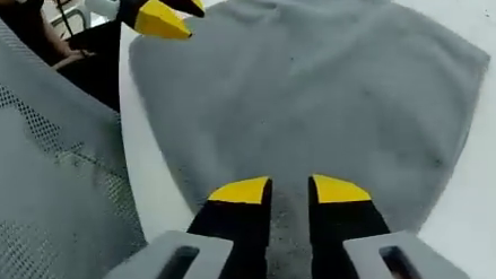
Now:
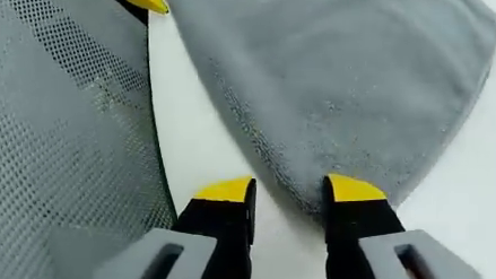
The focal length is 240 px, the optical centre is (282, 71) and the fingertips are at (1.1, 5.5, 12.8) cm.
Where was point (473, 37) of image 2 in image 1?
[454, 86]
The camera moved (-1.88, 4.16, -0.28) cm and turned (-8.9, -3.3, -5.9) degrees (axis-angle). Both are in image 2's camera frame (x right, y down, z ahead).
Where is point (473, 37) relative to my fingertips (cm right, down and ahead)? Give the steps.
In image 1: (454, 86)
Lens distortion: too large to triangulate
Depth by eye ~ 20.2 cm
Right of the camera ~ 21.3 cm
Down from the camera ~ -3.7 cm
From the fingertips = (right, down, depth) - fingertips = (21.3, -3.7, 20.2) - (1.1, 5.5, 12.8) = (20.2, -9.2, 7.4) cm
Between the fingers? no
